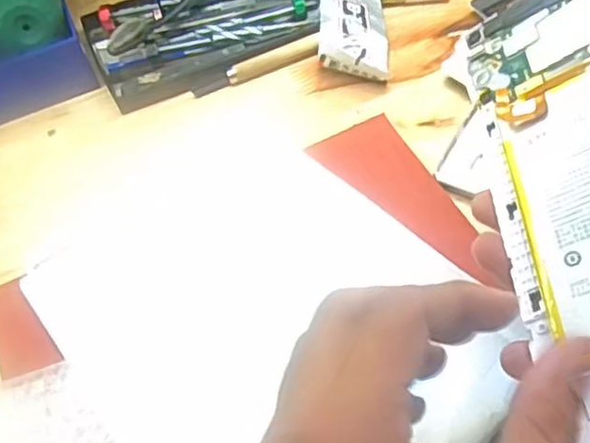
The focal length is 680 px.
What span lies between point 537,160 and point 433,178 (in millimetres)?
129

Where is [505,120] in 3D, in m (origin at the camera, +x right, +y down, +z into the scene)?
(0.086, -0.041, 0.272)

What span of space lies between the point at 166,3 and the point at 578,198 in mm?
338

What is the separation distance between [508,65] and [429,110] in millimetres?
131

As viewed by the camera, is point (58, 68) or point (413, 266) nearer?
point (413, 266)

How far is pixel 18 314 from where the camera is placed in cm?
35.9

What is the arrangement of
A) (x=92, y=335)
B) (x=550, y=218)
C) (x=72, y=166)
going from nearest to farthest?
(x=550, y=218)
(x=92, y=335)
(x=72, y=166)

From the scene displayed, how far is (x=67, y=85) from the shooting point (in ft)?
1.485

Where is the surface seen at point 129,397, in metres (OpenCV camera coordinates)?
(-0.076, 0.082, 0.320)

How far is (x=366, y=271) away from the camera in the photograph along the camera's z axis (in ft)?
1.162

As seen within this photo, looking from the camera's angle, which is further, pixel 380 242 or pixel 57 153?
pixel 57 153

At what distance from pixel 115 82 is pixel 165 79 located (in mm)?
32

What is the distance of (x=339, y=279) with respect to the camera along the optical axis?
1.168 ft

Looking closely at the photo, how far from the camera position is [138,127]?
0.444m

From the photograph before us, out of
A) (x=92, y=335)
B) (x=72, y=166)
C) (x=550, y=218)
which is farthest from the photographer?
(x=72, y=166)

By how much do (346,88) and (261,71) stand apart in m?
0.058

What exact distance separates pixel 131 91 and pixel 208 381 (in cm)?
21.1

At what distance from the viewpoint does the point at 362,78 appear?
44.0 cm

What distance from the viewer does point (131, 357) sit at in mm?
335

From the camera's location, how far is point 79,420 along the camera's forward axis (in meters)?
0.311

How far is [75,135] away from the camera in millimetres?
446

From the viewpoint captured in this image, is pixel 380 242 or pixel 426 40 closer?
pixel 380 242

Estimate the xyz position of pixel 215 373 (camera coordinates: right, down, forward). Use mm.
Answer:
(-38, 74, 331)
